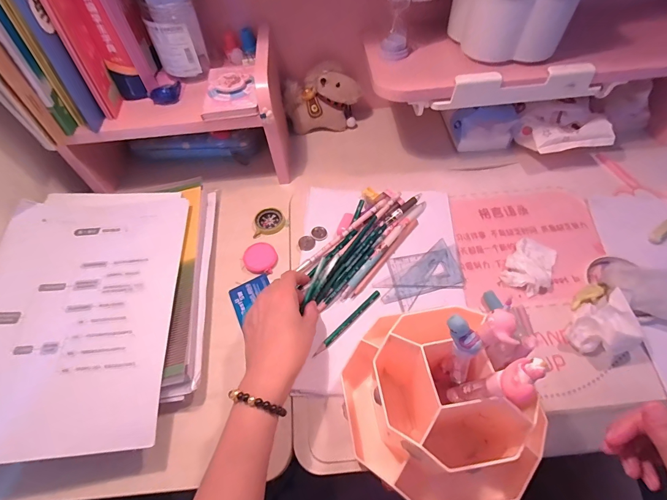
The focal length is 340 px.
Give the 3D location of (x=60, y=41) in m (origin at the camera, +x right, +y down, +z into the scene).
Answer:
(-0.305, -0.232, 0.382)

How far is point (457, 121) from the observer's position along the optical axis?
1.835 feet

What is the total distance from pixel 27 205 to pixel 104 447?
0.33m

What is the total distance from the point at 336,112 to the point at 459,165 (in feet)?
0.76

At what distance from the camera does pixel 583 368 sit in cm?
37.7

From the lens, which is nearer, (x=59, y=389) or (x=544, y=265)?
(x=59, y=389)

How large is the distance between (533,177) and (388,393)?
410mm

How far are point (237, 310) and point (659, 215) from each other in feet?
1.97

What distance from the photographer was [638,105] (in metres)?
0.53

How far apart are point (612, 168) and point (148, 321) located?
688mm

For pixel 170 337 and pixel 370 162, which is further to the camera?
pixel 370 162

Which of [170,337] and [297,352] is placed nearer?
[297,352]

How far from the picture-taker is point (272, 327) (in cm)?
33.4

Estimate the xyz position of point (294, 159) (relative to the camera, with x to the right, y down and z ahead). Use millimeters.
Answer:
(-67, -155, 587)

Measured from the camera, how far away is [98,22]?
0.41 meters

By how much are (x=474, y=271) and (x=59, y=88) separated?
568 millimetres

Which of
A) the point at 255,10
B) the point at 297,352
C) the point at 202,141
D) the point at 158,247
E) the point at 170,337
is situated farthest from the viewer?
the point at 202,141

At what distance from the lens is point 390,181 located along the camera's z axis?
558mm

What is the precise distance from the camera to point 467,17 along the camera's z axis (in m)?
0.44

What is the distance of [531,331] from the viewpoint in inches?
15.85

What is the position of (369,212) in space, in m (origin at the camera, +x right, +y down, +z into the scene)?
(0.051, -0.052, 0.476)

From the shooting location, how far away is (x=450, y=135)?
59.5cm

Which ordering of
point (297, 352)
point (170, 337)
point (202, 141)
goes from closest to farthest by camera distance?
point (297, 352)
point (170, 337)
point (202, 141)
